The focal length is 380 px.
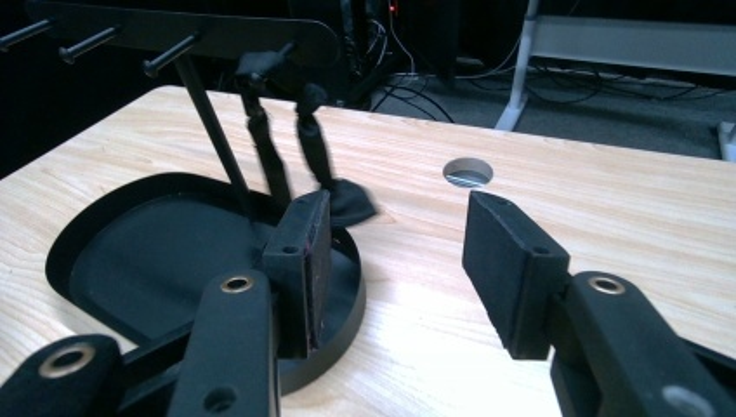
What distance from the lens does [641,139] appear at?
140.6cm

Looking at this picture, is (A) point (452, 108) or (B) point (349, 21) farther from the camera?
(A) point (452, 108)

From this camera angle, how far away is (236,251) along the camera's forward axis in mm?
338

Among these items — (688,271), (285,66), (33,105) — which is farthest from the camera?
(33,105)

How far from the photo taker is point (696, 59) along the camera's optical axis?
120.6cm

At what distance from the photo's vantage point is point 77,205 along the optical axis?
42.0cm

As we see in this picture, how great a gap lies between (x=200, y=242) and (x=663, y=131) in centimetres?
170.5

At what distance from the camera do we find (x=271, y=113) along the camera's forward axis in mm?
518

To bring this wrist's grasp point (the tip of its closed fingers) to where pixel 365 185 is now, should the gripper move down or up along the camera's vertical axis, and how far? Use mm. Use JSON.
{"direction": "up", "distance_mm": 30}

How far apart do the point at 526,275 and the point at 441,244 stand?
0.25 metres

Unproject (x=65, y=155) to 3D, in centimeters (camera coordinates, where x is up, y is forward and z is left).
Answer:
(7.1, 50.4, 40.7)

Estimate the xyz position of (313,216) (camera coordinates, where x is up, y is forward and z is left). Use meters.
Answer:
(-0.002, 0.090, 0.013)

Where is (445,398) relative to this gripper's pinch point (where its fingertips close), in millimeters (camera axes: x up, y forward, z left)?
(-111, 120, -39)

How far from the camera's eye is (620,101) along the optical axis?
159.8 cm

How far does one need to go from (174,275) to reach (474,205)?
0.30 metres

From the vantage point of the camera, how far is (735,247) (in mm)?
287

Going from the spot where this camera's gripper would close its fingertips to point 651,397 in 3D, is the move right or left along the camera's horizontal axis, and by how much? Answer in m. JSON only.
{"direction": "right", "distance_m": 0.026}

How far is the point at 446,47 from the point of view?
4.836 feet

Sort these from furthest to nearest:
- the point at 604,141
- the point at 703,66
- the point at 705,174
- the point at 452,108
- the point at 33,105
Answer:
the point at 452,108, the point at 604,141, the point at 703,66, the point at 33,105, the point at 705,174

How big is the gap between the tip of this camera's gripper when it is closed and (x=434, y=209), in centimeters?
24.6

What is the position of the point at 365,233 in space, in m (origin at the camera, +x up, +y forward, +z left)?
(-0.023, 0.339, 0.002)

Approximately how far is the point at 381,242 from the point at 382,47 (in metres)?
1.65

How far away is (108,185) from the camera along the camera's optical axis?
44.3 cm

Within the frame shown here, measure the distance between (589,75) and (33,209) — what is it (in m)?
2.05

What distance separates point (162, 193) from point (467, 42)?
184.1 cm

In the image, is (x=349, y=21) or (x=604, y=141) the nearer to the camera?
(x=604, y=141)

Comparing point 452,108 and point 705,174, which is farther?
point 452,108
